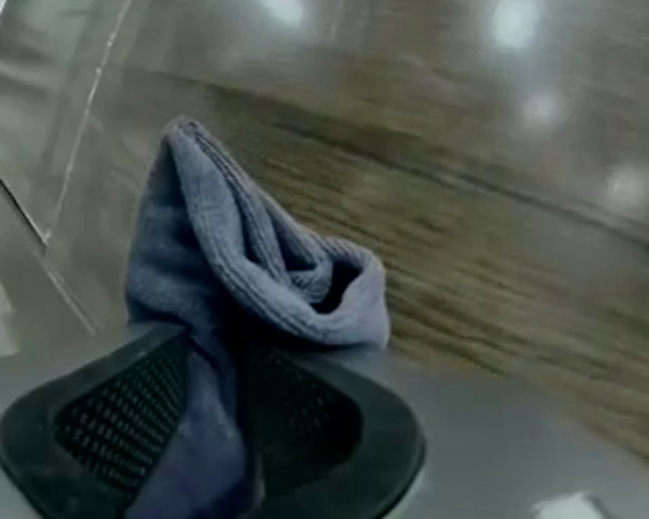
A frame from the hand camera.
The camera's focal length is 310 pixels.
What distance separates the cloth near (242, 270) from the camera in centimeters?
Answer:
The cloth near (242, 270) sits about 9.1 cm away.
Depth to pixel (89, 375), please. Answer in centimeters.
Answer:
Roughly 6.1 cm.
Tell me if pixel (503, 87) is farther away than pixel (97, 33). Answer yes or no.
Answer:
no
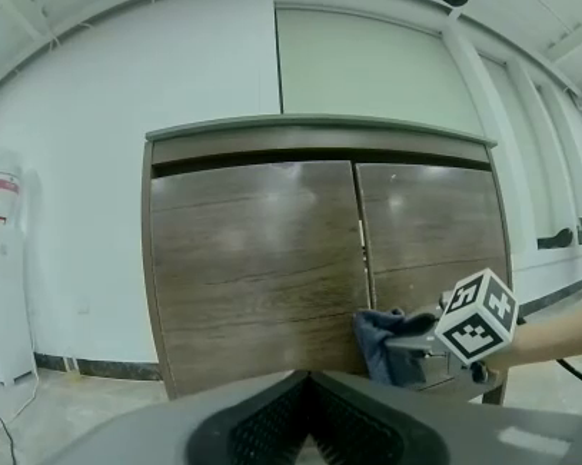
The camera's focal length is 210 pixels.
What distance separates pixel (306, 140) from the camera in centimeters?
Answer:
Pixel (306, 140) sits about 37.7 cm away.
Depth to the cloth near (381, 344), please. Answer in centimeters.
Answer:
Roughly 29.5 cm.
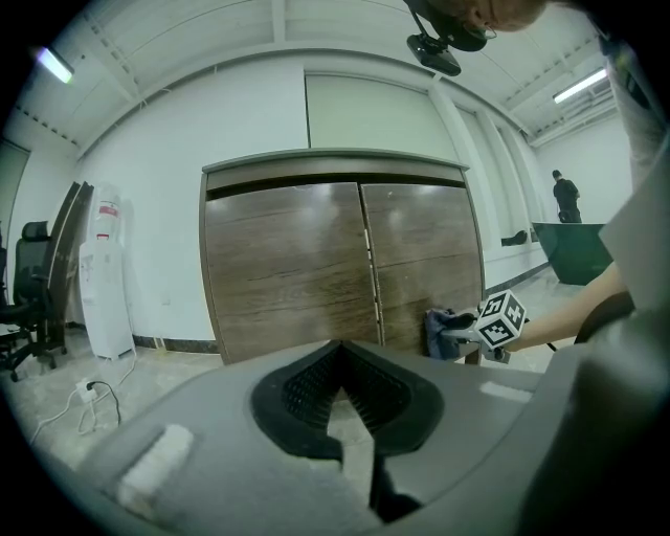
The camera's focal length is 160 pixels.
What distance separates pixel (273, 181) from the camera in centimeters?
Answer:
Pixel (273, 181) sits about 31.7 cm away.
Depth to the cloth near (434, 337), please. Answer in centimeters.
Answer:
Roughly 33.6 cm.
